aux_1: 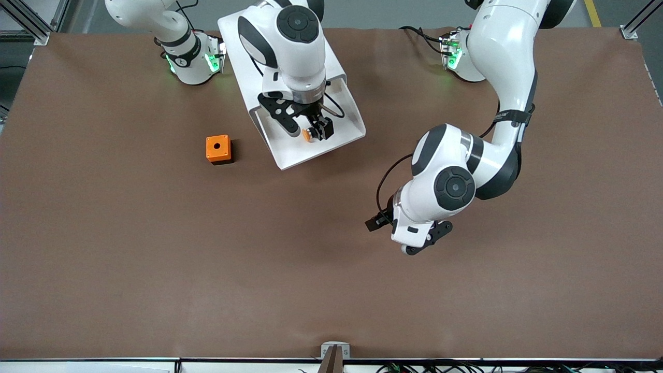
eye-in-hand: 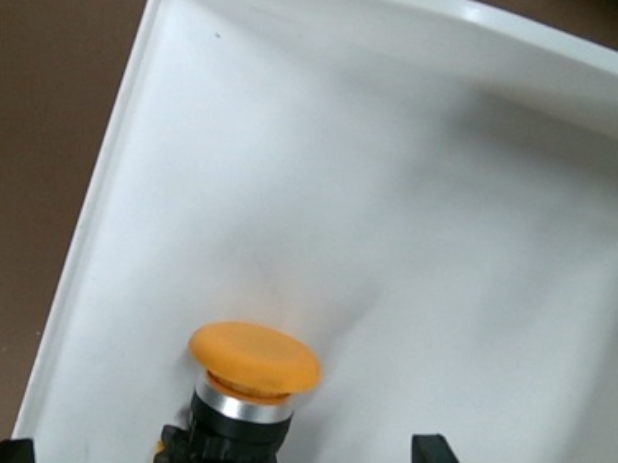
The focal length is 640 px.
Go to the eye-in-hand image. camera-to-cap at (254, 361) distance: 0.168 m
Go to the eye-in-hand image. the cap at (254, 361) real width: 0.037 m
